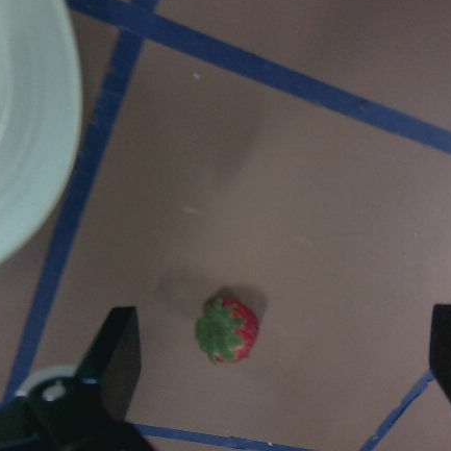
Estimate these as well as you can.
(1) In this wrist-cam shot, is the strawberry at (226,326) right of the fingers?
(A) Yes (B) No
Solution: (B) No
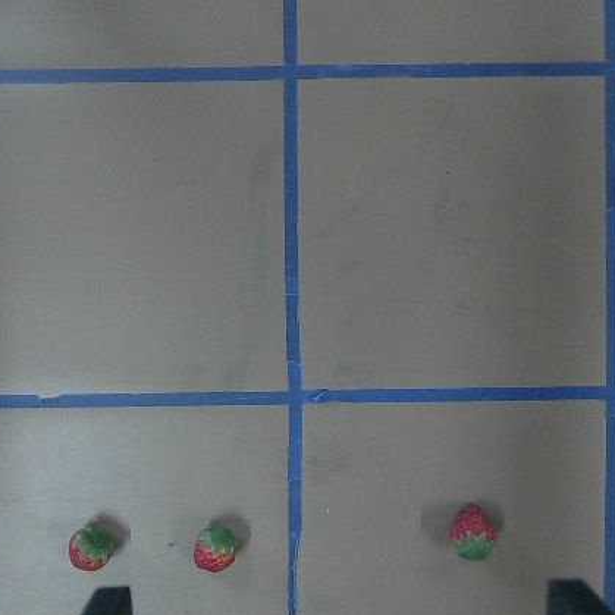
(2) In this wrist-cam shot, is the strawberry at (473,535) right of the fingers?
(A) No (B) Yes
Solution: (B) Yes
